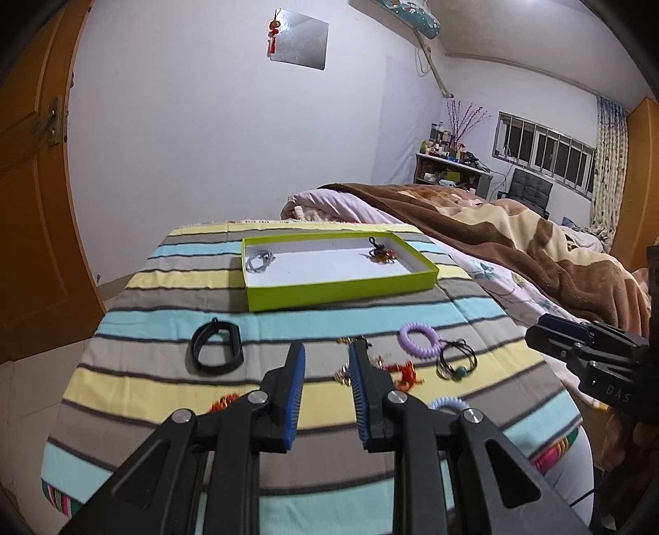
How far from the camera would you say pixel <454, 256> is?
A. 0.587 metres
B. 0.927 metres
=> A.
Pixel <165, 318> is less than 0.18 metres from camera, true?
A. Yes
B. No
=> B.
